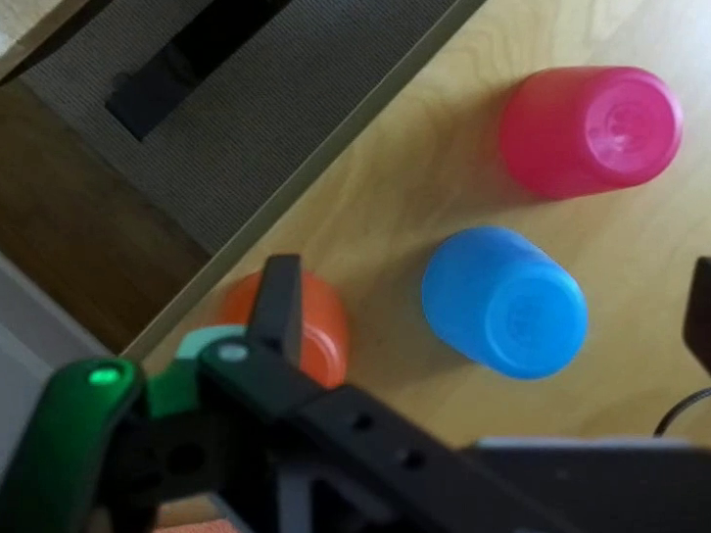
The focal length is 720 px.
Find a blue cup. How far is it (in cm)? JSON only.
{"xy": [501, 297], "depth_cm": 33.2}
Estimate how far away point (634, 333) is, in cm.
43.2
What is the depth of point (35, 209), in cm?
114.9
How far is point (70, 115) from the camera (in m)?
1.141
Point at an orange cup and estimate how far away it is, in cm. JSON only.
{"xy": [323, 349], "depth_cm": 33.7}
